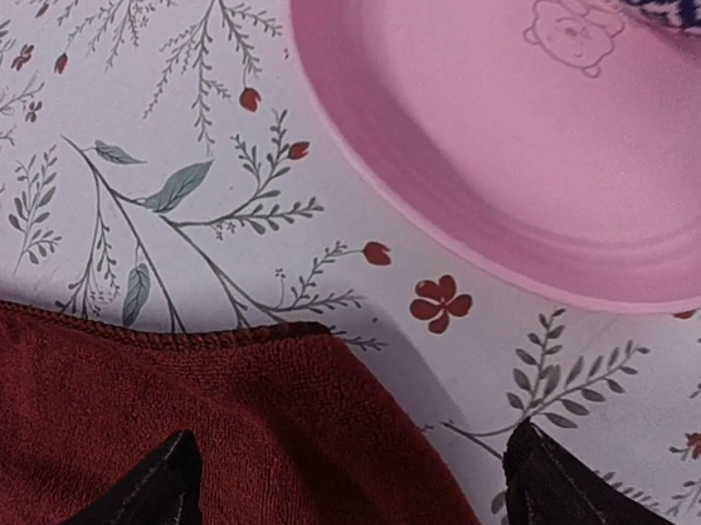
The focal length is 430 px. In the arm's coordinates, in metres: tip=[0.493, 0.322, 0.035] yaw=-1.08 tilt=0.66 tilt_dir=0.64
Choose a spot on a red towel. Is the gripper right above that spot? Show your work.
Red towel: pixel (59, 400)
Spot straight below the gripper: (360, 437)
Offset right in the picture ≈ -0.110 m
Offset up in the picture ≈ 0.001 m
Picture right, in the arm's axes = (cos(yaw), sin(yaw)) = (cos(-1.08), sin(-1.08)) = (0.471, -0.882)
Picture up, in the arm's axes = (-sin(yaw), cos(yaw)) = (0.882, 0.471)
Move = offset right * picture right + offset up * picture up = -0.110 * (0.471, -0.882) + 0.001 * (0.882, 0.471) = (-0.051, 0.097) m
New position = tip + move = (0.493, 0.322) + (-0.051, 0.097) = (0.442, 0.419) m
Distance to move = sqrt((-0.051)^2 + 0.097^2) = 0.110 m
Lined up (within 0.02 m)? 0.110 >= 0.02, so no
